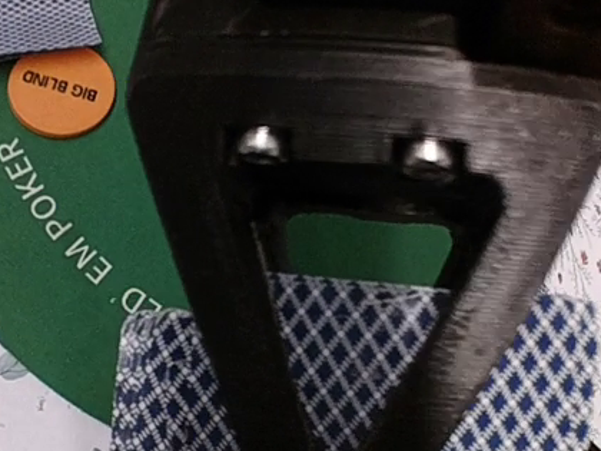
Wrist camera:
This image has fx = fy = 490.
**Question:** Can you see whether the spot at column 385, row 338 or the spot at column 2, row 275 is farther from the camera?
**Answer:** spot at column 2, row 275

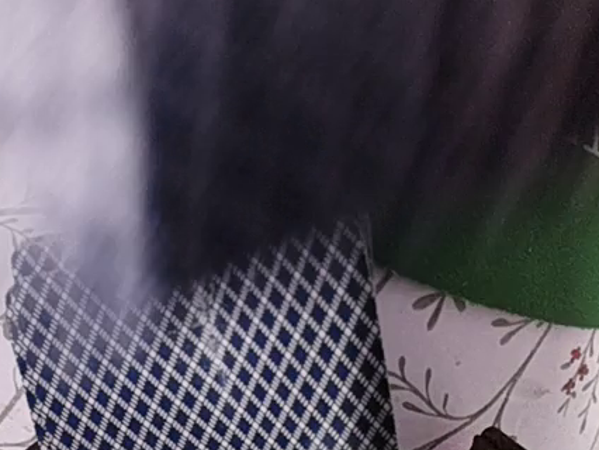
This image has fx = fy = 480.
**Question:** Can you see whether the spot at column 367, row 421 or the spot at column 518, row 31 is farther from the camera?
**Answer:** spot at column 518, row 31

